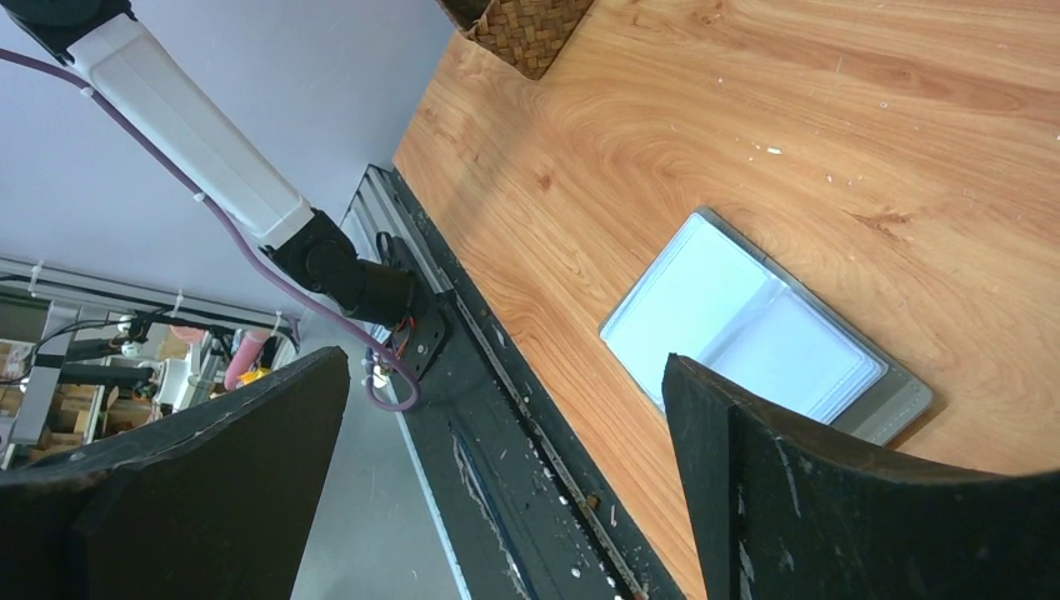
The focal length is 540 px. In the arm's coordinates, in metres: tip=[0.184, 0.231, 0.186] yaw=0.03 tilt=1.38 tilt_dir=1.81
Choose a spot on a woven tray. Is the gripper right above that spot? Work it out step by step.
Woven tray: at (520, 28)
Spot straight below the gripper: (786, 431)
Error right in the image ≈ -0.135 m
Error up in the image ≈ 0.351 m
Image right, in the arm's axes = (cos(yaw), sin(yaw)) = (cos(0.03), sin(0.03)) = (1.000, 0.030)
Image up, in the arm's axes = (-sin(yaw), cos(yaw)) = (-0.030, 1.000)
Move = error right · image right + error up · image up = -0.135 · (1.000, 0.030) + 0.351 · (-0.030, 1.000) = (-0.146, 0.347) m
Goal = tip + move = (0.184, 0.231) + (-0.146, 0.347) = (0.038, 0.578) m
Distance to move = √((-0.146)² + 0.347²) = 0.376 m
Lined up (within 0.02 m)? 0.376 ≥ 0.02, so no
